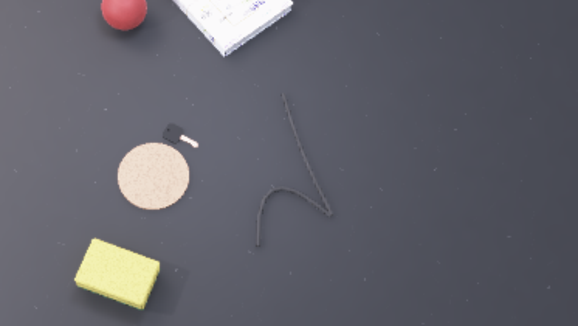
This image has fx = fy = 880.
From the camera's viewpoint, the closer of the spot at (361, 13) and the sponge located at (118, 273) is the sponge located at (118, 273).
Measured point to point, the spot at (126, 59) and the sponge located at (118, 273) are 1 foot apart.
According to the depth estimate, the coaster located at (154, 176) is 4 feet from the camera.
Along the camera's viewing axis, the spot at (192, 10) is 4 feet out.
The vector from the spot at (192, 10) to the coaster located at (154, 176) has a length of 1 foot.
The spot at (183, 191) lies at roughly 4 feet from the camera.
